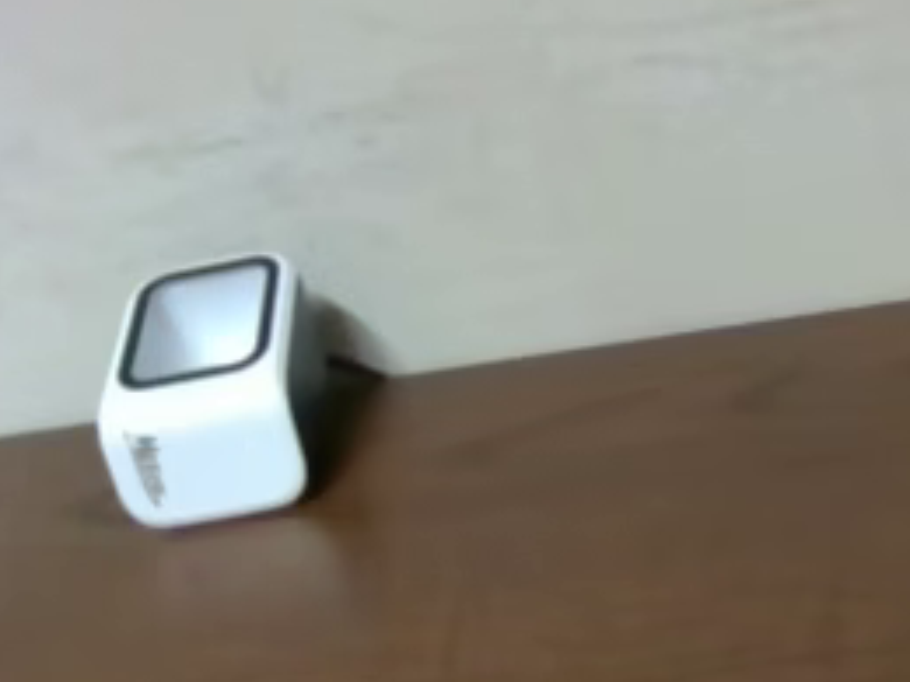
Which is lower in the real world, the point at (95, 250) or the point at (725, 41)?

point at (95, 250)

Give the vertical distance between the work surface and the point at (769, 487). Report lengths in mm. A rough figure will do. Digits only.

0

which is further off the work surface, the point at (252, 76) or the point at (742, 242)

point at (252, 76)

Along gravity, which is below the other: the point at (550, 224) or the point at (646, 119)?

point at (550, 224)

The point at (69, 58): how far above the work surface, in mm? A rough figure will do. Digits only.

191

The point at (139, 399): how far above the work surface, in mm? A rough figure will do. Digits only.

63

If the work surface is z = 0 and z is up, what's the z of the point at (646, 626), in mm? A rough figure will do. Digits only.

0

